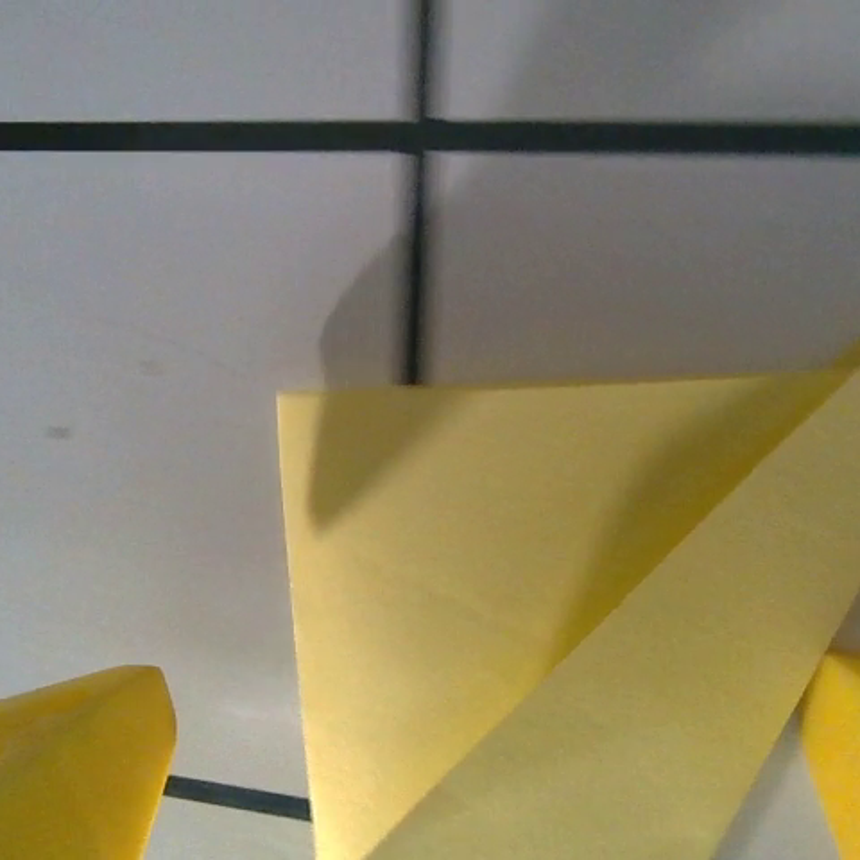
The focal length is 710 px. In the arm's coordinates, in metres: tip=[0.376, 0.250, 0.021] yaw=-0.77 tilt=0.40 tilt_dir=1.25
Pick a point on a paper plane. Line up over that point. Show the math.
Paper plane: at (576, 538)
Where the gripper would land: (487, 681)
Offset right in the image ≈ 0.012 m
Offset up in the image ≈ 0.020 m
Image right, in the arm's axes = (cos(yaw), sin(yaw)) = (cos(-0.77), sin(-0.77)) = (0.718, -0.696)
Image up, in the arm's axes = (-sin(yaw), cos(yaw)) = (0.696, 0.718)
Move = offset right × image right + offset up × image up = 0.012 × (0.718, -0.696) + 0.020 × (0.696, 0.718) = (0.023, 0.006) m
New position = tip + move = (0.376, 0.250) + (0.023, 0.006) = (0.399, 0.256) m
Distance to move = √(0.023² + 0.006²) = 0.024 m
Lined up to begin with (within 0.02 m)? 0.024 ≥ 0.02, so no
